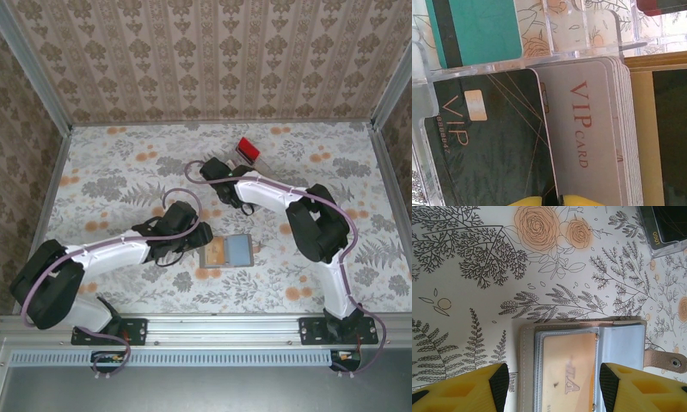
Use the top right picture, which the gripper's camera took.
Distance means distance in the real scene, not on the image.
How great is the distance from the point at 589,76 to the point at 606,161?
2.5cm

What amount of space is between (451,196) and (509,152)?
4.8cm

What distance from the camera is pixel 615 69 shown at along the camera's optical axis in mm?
74

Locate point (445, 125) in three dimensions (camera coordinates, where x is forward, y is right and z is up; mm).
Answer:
(114, -43, -9)

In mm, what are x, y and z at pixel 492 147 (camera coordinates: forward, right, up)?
(97, -20, -15)

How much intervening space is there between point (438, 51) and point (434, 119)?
0.103 ft

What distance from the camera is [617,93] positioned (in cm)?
7.4

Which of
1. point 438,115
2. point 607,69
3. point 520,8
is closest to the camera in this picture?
point 607,69

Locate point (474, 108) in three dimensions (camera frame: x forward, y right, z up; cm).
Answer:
(9.8, -2.6, -0.2)

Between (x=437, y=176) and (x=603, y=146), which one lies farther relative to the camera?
(x=437, y=176)

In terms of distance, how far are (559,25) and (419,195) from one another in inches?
4.70

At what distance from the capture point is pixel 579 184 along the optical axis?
0.089m

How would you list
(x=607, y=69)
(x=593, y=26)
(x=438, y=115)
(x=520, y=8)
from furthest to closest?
(x=593, y=26)
(x=520, y=8)
(x=438, y=115)
(x=607, y=69)

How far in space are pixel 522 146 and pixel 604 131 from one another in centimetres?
2.8

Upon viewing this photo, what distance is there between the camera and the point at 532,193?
0.302 ft

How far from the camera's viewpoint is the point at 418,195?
126mm

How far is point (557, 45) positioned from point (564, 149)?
0.317 feet

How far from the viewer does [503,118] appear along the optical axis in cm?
9.1

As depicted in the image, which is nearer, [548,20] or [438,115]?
[438,115]

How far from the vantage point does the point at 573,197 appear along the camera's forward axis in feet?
0.282

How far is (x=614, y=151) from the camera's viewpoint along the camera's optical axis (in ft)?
0.261

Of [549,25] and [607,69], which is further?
[549,25]

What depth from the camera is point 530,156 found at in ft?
0.294
